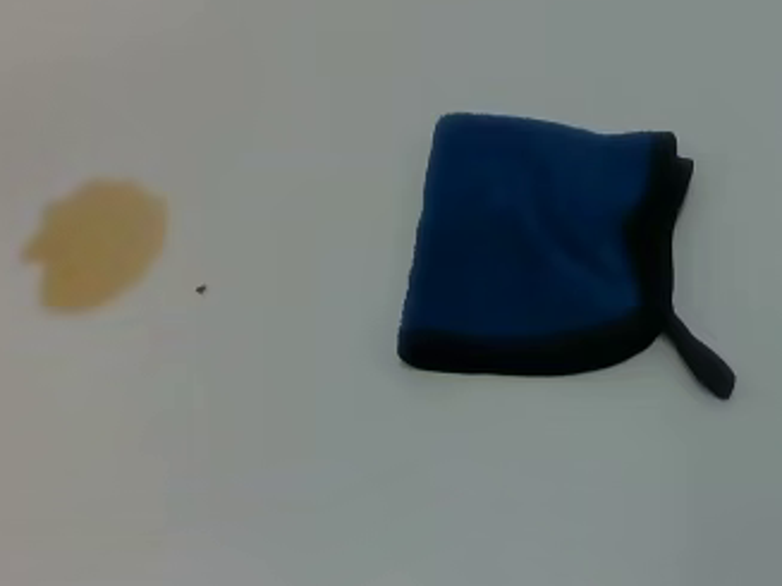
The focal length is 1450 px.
The breadth of the stain located at x=99, y=242 is about six centimetres.
